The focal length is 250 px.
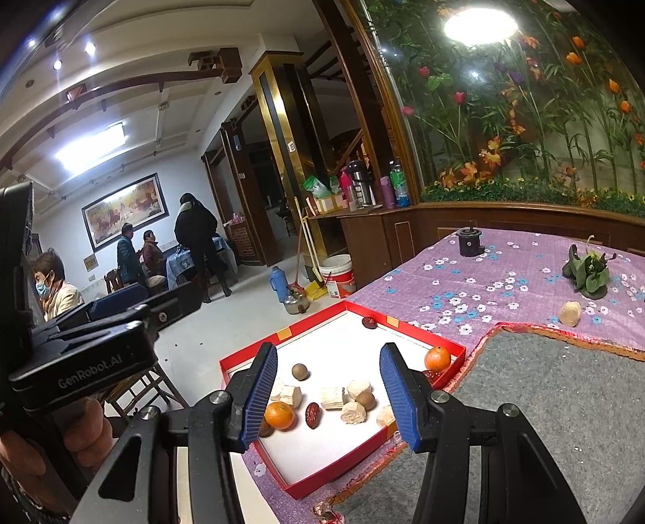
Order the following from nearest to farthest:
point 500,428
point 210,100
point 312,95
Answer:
point 500,428 → point 312,95 → point 210,100

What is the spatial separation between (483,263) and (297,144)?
205.1cm

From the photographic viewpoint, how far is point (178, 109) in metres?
2.526

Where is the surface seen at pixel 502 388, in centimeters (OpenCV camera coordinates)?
(20.5, 11.7, 21.5)

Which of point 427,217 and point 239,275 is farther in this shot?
point 239,275

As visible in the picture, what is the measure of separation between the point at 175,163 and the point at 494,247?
5.606m

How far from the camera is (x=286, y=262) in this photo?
3909mm

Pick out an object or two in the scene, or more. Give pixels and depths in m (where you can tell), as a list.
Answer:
- grey felt mat [564, 387]
- green leafy vegetable [587, 270]
- red-rimmed white tray [308, 321]: 0.443 m
- black cylinder [470, 242]: 0.546 m

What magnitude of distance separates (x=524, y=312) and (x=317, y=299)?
6.854 ft

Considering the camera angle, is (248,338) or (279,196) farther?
(279,196)

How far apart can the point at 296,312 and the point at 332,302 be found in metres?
0.335

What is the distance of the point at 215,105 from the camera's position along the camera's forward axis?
9.419 feet

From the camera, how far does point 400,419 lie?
0.269 feet

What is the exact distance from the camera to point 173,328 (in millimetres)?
2650

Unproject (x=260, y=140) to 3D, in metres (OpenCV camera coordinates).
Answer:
(-1.264, -2.884, 4.153)

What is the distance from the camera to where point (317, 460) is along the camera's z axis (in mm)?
206

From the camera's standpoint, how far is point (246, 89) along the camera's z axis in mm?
2261

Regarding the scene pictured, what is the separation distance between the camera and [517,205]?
3.198 ft
